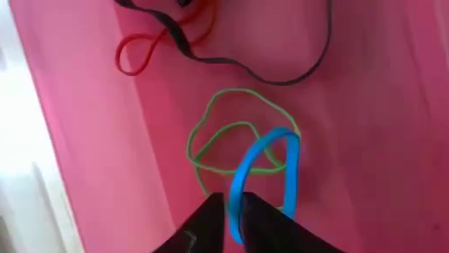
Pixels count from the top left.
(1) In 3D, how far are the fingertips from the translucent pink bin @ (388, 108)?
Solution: 95 millimetres.
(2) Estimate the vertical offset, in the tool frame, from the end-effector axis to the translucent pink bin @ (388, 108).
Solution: 31 millimetres up.
